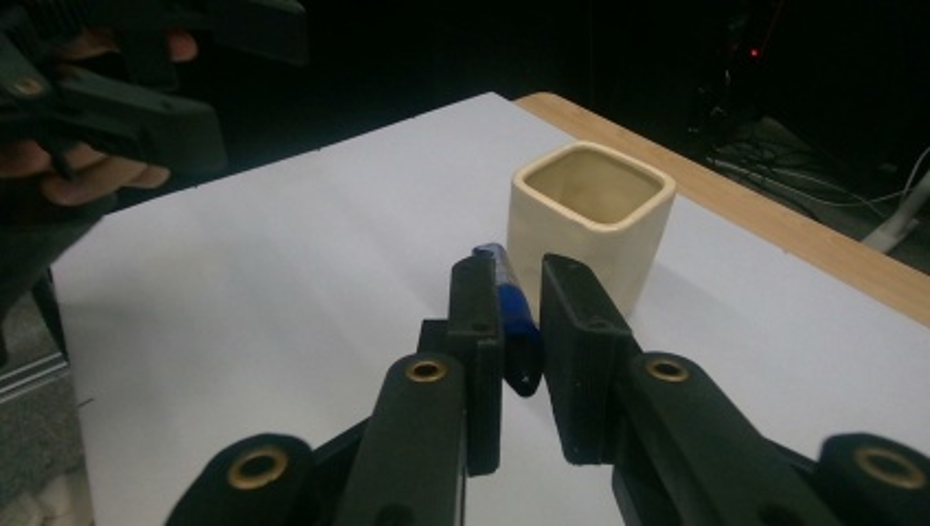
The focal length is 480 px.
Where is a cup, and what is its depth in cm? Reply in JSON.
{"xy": [593, 196], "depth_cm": 34.1}
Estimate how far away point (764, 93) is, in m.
1.895
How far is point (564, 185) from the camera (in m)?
0.339
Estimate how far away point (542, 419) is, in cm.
29.2
